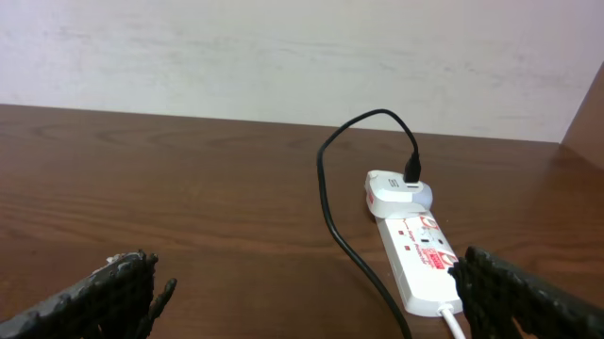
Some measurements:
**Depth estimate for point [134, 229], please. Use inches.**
The depth is 13.2 inches.

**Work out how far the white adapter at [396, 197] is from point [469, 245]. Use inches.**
It's about 4.1 inches.

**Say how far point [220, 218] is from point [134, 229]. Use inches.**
Approximately 3.6 inches.

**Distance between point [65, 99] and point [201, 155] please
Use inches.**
The distance is about 13.7 inches.

